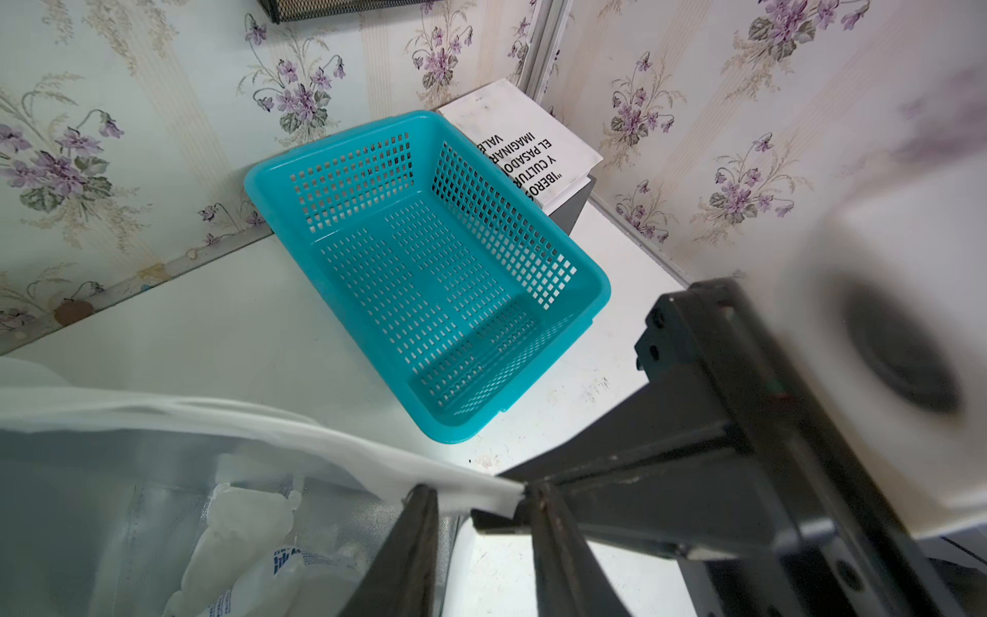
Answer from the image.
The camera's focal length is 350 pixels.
The left-right offset of the turquoise basket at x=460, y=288 with respect to the end effector is 0.036 m to the left.
In the gripper's forward direction, the gap from the tips to the turquoise basket measures 0.368 m.
